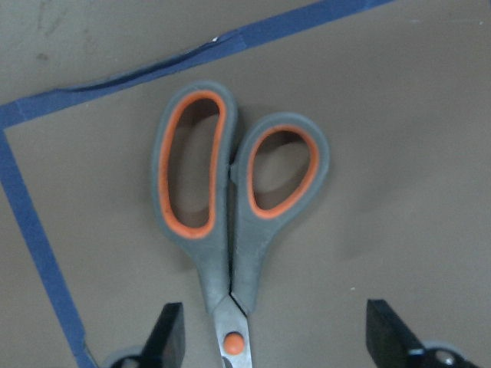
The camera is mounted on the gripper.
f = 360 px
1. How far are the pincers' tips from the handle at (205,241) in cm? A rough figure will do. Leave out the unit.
4
